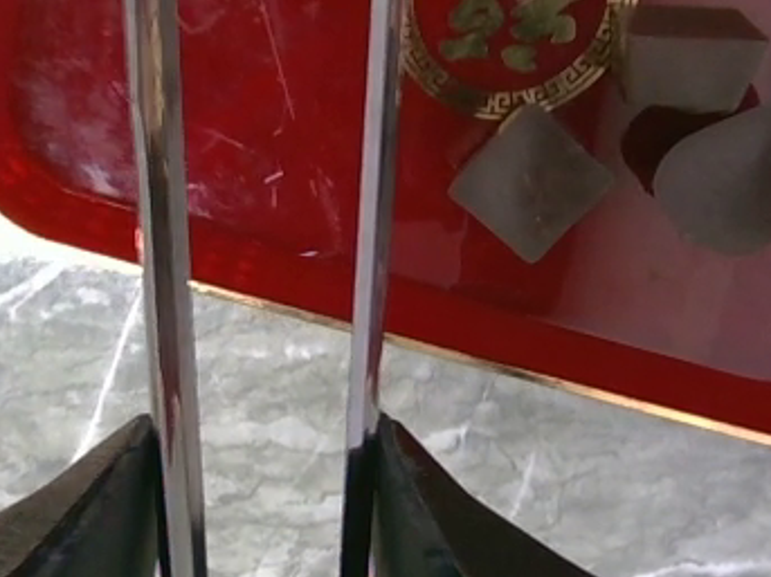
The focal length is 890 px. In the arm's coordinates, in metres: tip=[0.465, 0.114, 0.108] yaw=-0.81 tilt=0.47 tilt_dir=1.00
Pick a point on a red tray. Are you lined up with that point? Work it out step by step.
Red tray: at (43, 63)
Spot straight below the gripper: (319, 261)
Error right in the image ~ -0.068 m
Error up in the image ~ 0.049 m
Image right, in the arm's axes = (cos(yaw), sin(yaw)) = (cos(-0.81), sin(-0.81)) = (0.689, -0.724)
Image up, in the arm's axes = (-sin(yaw), cos(yaw)) = (0.724, 0.689)
Move = error right * image right + error up * image up = -0.068 * (0.689, -0.724) + 0.049 * (0.724, 0.689) = (-0.011, 0.083) m
New position = tip + move = (0.465, 0.114) + (-0.011, 0.083) = (0.454, 0.197) m
Length of the move = sqrt((-0.011)**2 + 0.083**2) = 0.084 m
Lined up (within 0.02 m)? 0.084 >= 0.02, so no
